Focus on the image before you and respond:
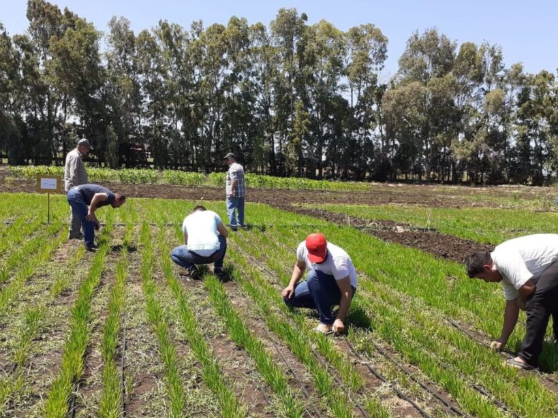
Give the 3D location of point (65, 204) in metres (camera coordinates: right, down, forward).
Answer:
(-6.53, -0.14, 13.04)

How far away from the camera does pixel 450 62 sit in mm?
46246

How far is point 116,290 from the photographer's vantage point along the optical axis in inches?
203

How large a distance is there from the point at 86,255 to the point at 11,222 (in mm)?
3843

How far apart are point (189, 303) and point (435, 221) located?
1004 cm

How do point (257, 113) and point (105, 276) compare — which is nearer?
point (105, 276)

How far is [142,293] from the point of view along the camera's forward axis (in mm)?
5403

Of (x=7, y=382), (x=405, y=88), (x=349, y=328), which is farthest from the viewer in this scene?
(x=405, y=88)

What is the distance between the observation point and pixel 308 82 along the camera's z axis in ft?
145

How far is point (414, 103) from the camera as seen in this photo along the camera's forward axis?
41647mm

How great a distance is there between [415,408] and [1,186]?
21.0 m

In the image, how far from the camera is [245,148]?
46593mm

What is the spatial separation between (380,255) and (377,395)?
16.6ft

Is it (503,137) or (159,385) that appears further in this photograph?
(503,137)

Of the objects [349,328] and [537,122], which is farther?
[537,122]

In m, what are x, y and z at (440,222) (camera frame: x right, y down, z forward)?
(4.99, 0.41, 12.88)

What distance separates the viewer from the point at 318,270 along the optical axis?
4332 millimetres

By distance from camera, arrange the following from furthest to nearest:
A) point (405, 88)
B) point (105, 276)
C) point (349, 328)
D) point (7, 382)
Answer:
point (405, 88) → point (105, 276) → point (349, 328) → point (7, 382)

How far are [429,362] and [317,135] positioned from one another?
141ft

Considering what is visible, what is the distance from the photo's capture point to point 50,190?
364 inches

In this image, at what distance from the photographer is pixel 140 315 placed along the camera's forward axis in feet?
15.3

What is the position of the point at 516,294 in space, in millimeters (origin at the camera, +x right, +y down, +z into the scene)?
(2087, 752, 3656)

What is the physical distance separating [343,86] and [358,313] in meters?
43.8
